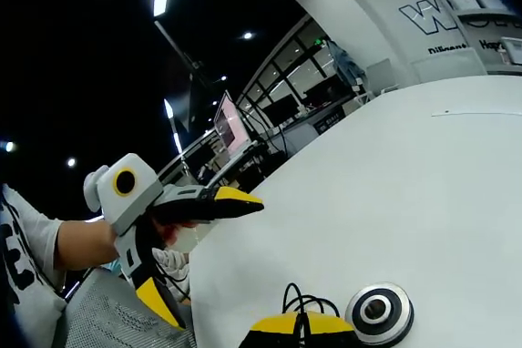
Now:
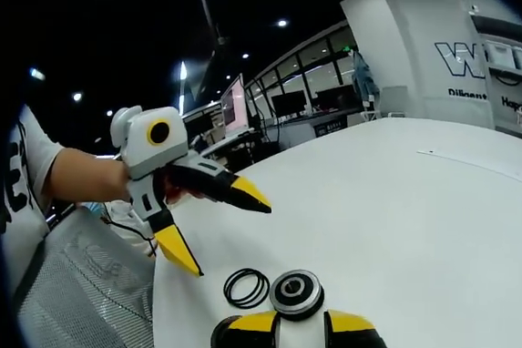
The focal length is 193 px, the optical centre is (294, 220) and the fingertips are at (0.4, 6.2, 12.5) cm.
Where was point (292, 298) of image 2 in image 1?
[376, 324]
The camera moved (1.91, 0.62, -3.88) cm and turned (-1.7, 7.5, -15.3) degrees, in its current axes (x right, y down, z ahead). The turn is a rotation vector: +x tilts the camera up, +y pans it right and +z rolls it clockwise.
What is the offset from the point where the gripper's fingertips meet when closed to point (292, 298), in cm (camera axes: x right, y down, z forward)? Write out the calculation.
In image 1: (376, 324)
Lens distortion: too large to triangulate
Depth by eye ≈ 13.9 cm
Right of the camera ≈ -0.1 cm
Down from the camera ≈ 5.9 cm
From the fingertips = (right, down, depth) − fingertips = (-0.1, 5.9, 13.9) − (0.4, 6.2, 12.5) = (-0.5, -0.3, 1.4) cm
Would the fingertips close on that exact spot? maybe
